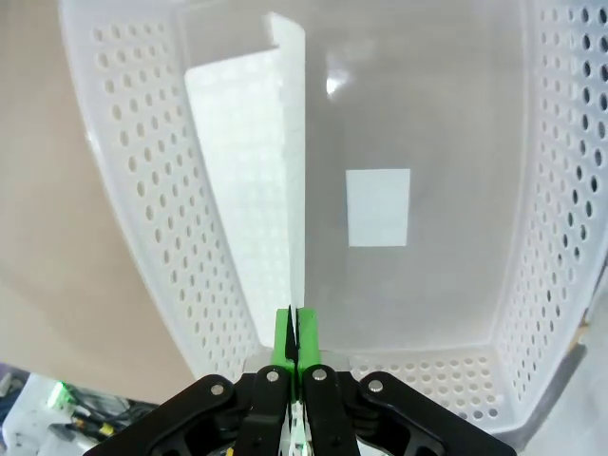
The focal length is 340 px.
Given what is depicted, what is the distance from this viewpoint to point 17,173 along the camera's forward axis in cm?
22.0

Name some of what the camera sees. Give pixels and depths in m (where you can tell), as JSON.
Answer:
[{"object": "paper", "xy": [252, 180], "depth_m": 0.196}, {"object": "white mesh tray", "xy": [560, 190]}, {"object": "tan table", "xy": [47, 237], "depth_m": 0.251}]

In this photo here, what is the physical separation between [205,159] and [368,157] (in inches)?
3.65

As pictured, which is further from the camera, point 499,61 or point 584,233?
point 499,61

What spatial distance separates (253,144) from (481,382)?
22.9 cm

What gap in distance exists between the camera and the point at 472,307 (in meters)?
0.225

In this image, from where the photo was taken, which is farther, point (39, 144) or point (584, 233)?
point (39, 144)

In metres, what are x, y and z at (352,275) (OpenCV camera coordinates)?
(0.032, 0.025, 0.222)

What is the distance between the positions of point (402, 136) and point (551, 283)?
0.115m

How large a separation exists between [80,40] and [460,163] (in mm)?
191

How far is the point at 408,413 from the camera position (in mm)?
80

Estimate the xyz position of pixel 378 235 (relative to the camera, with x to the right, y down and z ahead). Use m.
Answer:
(0.045, -0.001, 0.204)

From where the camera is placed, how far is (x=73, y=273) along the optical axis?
26.8 centimetres

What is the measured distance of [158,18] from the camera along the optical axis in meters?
0.139

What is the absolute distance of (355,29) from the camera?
0.146 metres

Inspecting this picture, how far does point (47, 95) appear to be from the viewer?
18.2 centimetres

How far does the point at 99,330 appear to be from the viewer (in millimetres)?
307

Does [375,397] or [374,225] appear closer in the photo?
[375,397]
